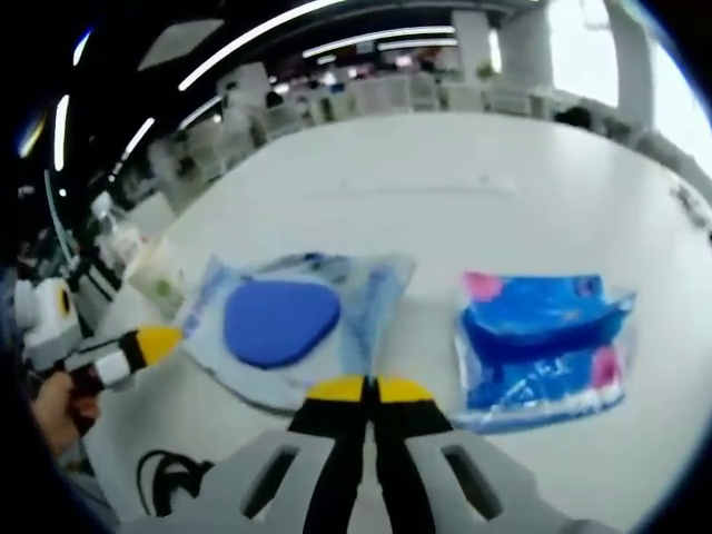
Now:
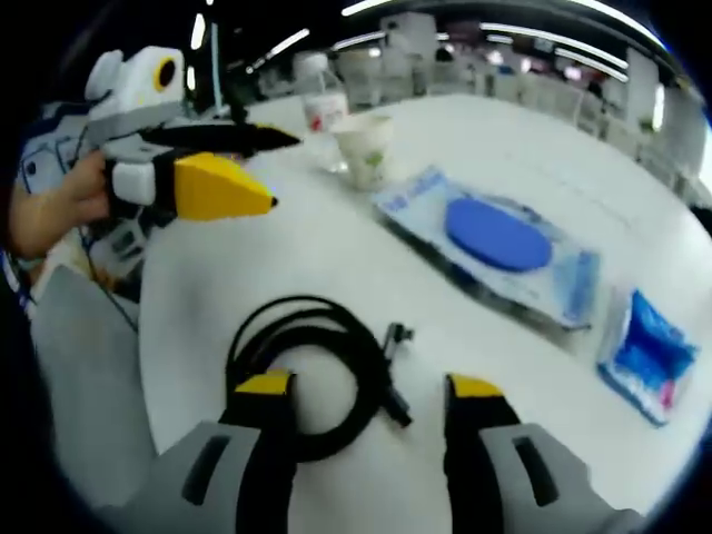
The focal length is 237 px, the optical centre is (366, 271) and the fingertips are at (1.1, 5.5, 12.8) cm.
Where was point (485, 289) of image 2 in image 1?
[263, 406]
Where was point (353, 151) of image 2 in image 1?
[145, 289]
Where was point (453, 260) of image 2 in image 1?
[226, 381]
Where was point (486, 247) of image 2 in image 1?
[259, 346]
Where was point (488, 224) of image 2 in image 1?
[262, 309]
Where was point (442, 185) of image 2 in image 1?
[225, 279]
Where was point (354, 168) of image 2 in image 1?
[155, 301]
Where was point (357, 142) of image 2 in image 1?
[142, 281]
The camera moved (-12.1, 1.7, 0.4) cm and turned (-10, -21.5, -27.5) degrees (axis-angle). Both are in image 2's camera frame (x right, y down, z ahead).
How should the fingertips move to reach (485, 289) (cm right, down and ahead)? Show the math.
Same point in image 1: (263, 406)
Lens distortion: too large to triangulate
Estimated depth ~ 15.0 cm
Right of the camera ~ 8.3 cm
Down from the camera ~ 1.3 cm
Offset = (right, down, depth) - fingertips = (8.3, 1.3, 15.0) - (1.1, 5.5, 12.8) = (7.2, -4.2, 2.2) cm
Is that point where the fingertips would close? no
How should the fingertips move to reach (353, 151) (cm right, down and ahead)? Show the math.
Same point in image 1: (145, 289)
Lens distortion: too large to triangulate
Estimated depth ~ 22.7 cm
Right of the camera ~ -1.4 cm
Down from the camera ~ -12.7 cm
Offset = (right, down, depth) - fingertips = (-1.4, -12.7, 22.7) - (1.1, 5.5, 12.8) = (-2.5, -18.2, 9.9) cm
Is that point where the fingertips would close? no
